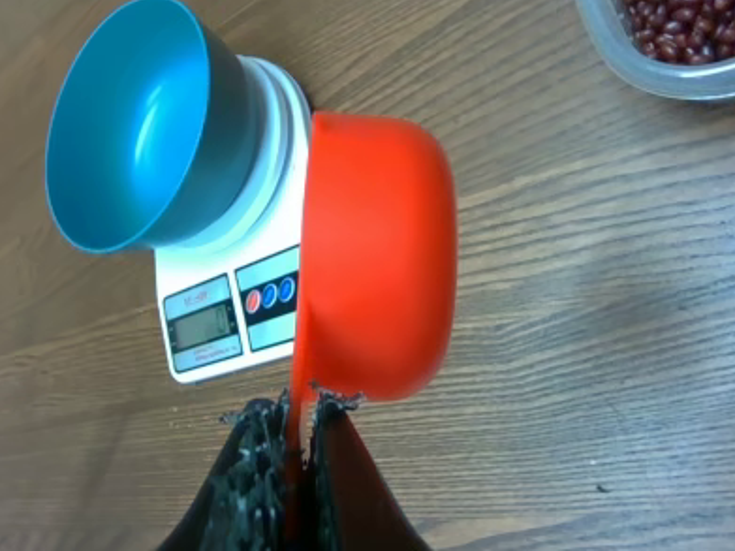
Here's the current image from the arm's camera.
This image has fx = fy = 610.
Find the left/right offset of the white scale seen at (230, 269) relative to the tips of the gripper. Give it in inches. No need to be exact. Count left as positive. 2
Work out how far left or right the light blue bowl seen at (155, 128) is from the claw. Give it in inches. No need to be exact. Use signs: + is left. 5
You're trying to reach the orange scoop seen at (380, 230). Move left or right? right
If the end effector travels 30 inches straight along where it's pointed, does it stop short of the white scale seen at (230, 269)? Reply YES or NO. NO.
